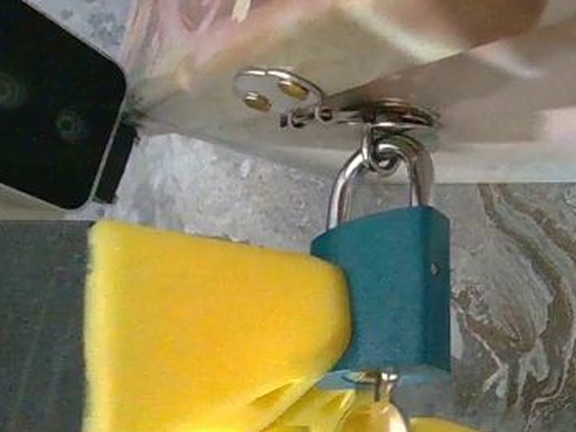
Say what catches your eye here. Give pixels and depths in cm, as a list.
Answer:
- hasp [368, 115]: 10.7 cm
- padlock [389, 290]: 9.4 cm

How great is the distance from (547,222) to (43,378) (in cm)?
10.9

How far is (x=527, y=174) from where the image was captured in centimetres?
14.4

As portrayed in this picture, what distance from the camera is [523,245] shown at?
0.493 ft

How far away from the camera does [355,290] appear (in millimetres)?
98

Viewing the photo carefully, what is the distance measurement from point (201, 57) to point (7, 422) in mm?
66

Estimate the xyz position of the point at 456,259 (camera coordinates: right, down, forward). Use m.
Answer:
(0.045, 0.012, 0.171)

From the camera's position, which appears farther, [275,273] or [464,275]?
[464,275]

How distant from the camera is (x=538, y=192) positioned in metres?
0.150

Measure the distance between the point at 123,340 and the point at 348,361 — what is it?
0.104 ft

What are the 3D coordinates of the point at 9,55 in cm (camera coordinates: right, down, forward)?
(-6.2, -3.6, 15.1)

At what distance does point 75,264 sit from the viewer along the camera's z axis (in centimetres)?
10.1

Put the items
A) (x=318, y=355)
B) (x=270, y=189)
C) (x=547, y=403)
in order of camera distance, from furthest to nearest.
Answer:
(x=270, y=189) > (x=547, y=403) > (x=318, y=355)

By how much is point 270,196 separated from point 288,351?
20.5 centimetres

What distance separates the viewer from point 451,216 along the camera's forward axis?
0.583ft

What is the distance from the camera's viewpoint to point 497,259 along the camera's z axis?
0.157 metres

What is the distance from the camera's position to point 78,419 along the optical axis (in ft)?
0.294

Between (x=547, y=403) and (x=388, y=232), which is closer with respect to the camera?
(x=388, y=232)
